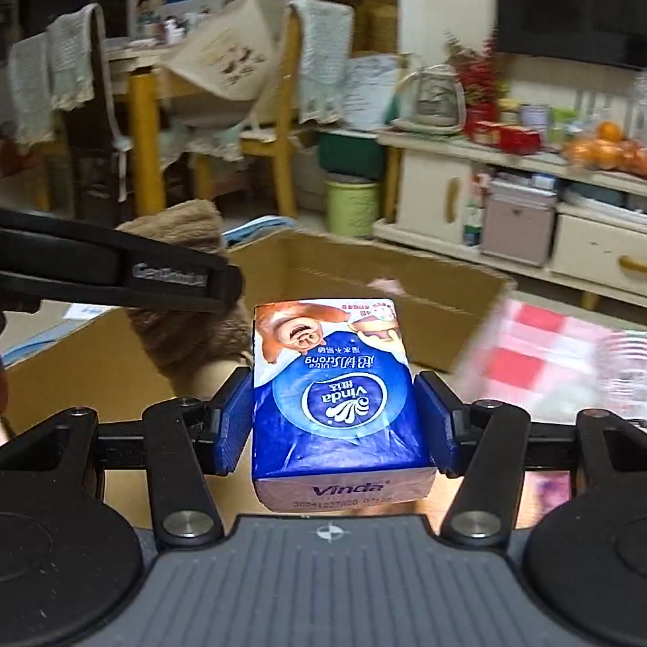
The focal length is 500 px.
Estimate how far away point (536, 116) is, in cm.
159.1
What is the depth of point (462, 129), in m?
1.744
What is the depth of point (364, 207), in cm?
198.5
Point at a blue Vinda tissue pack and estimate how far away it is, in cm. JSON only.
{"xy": [338, 438], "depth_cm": 11.3}
